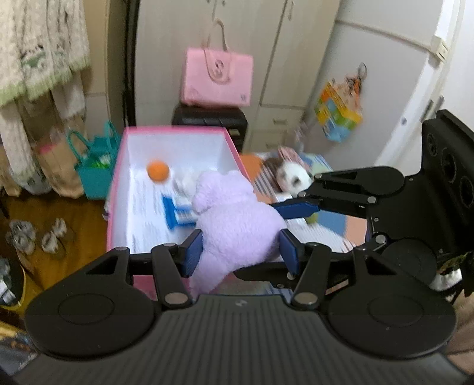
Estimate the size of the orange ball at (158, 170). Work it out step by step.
Real span: about 4.6 cm
Opposite edges: (150, 179), (166, 163)
Span in pixels = sqrt((166 - 150)^2 + (179 - 163)^2) = 23 px
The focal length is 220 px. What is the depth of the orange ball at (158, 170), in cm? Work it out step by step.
Depth = focal length * real span / span in pixels = 220 * 4.6 / 23 = 44.0 cm
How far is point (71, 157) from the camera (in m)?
0.83
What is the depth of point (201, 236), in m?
0.15
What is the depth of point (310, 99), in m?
1.33
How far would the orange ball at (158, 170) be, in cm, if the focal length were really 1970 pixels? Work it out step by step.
Depth = focal length * real span / span in pixels = 1970 * 4.6 / 23 = 394.0 cm
